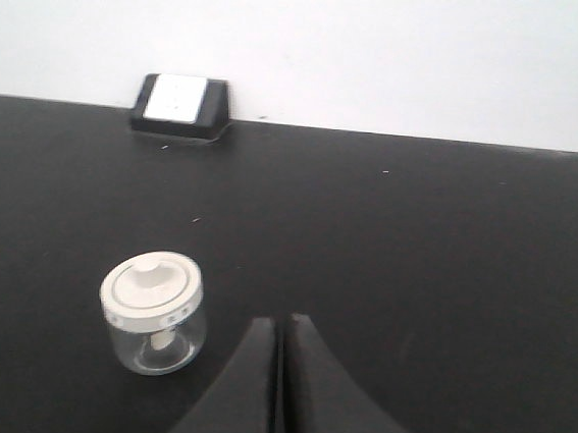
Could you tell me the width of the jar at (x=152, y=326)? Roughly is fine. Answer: about 3 inches
